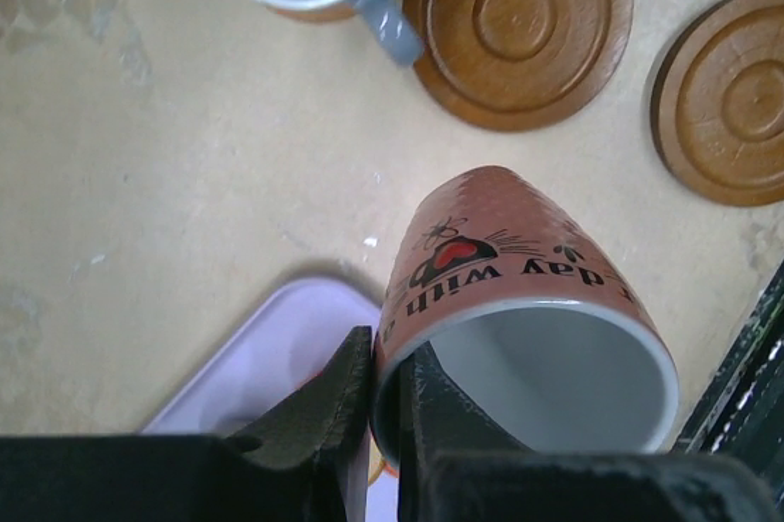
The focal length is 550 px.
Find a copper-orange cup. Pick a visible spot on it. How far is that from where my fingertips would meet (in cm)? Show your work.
Where the fingertips would meet: pixel (389, 337), depth ≈ 14.8 cm
Copper-orange cup: pixel (531, 319), depth ≈ 17.2 cm
Forward = object depth - fingertip depth = 17.2 - 14.8 = 2.4 cm
Right of the fingertips ≈ 4.3 cm
Down from the fingertips ≈ -0.2 cm
Straight-line distance = √(forward² + right² + down²) = √(2.4² + 4.3² + (-0.2)²) = 4.9 cm
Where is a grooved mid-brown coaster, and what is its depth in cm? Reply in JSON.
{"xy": [760, 88], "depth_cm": 27.7}
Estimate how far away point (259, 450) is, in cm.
6.9
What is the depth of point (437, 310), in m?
0.110
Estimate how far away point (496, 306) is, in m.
0.105
